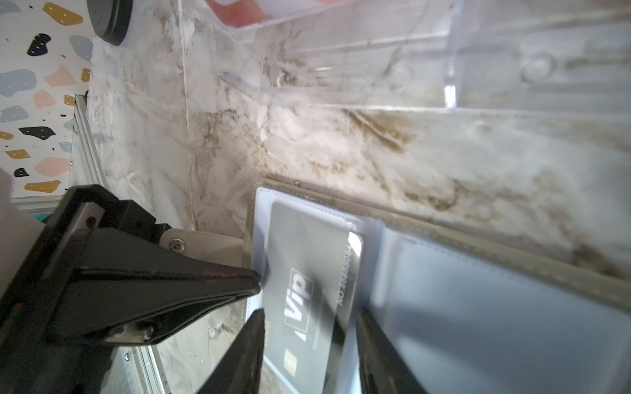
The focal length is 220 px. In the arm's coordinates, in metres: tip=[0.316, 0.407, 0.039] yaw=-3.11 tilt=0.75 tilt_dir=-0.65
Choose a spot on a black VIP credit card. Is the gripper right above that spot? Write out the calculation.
Black VIP credit card: at (314, 252)
Spot straight below the gripper: (325, 311)
Offset right in the image ≈ -0.005 m
Offset up in the image ≈ 0.025 m
Image right, in the arm's axes = (cos(yaw), sin(yaw)) = (cos(-3.11), sin(-3.11)) = (-1.000, -0.032)
Image up, in the arm's axes = (-sin(yaw), cos(yaw)) = (0.032, -1.000)
Move = offset right * image right + offset up * image up = -0.005 * (-1.000, -0.032) + 0.025 * (0.032, -1.000) = (0.006, -0.025) m
Target = tip + move = (0.316, 0.407) + (0.006, -0.025) = (0.322, 0.382) m
Distance to move = sqrt(0.006^2 + (-0.025)^2) = 0.026 m
Lined up (within 0.02 m)? 0.026 >= 0.02, so no
